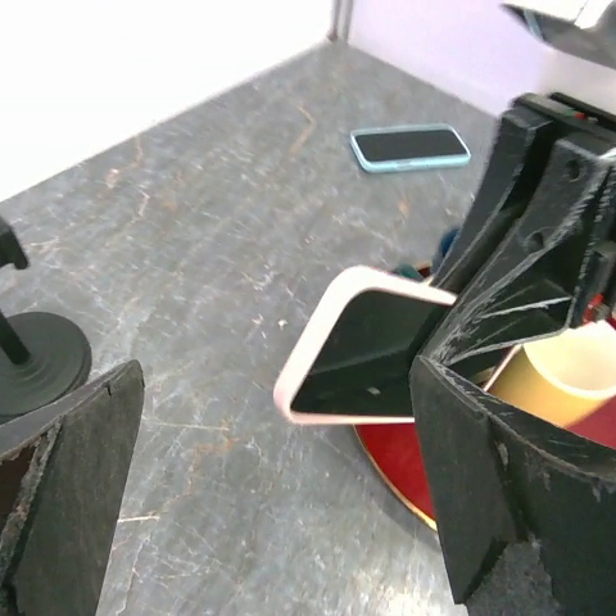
> Robot self-check: advance 30 centimetres in gripper direction; still short of the black round-based stand at (0, 390)? (Y/N)
N.
> Is the target, the pink-cased phone at (359, 279), left or right of where the fingers are?
Right.
> how far is the black phone stand at (28, 358) away from the gripper tips
About 37.1 centimetres.
